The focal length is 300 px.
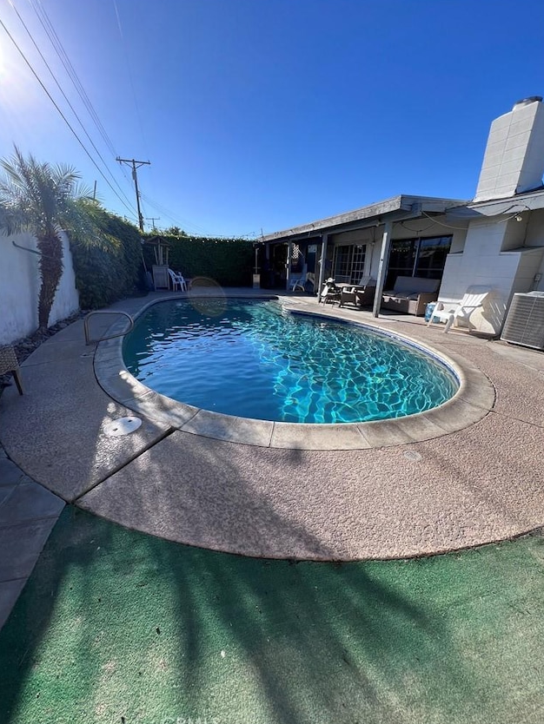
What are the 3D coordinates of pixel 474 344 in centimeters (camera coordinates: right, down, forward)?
(427, -37, 623)

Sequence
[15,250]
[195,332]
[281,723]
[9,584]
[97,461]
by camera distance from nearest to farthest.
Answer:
1. [281,723]
2. [9,584]
3. [97,461]
4. [15,250]
5. [195,332]

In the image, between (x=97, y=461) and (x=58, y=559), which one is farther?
(x=97, y=461)

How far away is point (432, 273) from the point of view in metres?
9.54

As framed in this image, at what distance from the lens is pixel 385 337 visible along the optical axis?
7400mm

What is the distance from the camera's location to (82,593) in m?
1.43

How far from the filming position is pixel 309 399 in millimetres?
4517

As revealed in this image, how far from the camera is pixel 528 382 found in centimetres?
422

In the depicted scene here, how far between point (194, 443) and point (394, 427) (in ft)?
6.45

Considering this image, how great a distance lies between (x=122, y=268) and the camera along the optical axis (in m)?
11.2

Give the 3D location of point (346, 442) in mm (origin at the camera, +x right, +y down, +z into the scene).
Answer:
(690, 744, 2742)

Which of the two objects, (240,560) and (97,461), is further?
(97,461)

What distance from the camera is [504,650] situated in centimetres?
127

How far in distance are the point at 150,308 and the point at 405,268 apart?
9149mm

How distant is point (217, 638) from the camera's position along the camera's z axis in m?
1.27

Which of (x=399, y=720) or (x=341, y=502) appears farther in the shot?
(x=341, y=502)

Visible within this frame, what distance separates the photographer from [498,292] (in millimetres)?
6762

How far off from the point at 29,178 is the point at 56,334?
9.66 ft

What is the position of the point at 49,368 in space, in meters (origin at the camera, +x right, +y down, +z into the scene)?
(-3.24, 0.10, 4.36)

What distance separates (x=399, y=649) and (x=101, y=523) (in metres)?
1.70

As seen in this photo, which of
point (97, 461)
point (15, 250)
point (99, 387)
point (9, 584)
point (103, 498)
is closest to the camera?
point (9, 584)

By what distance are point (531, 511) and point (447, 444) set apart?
2.58ft

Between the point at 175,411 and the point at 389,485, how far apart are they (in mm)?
2194
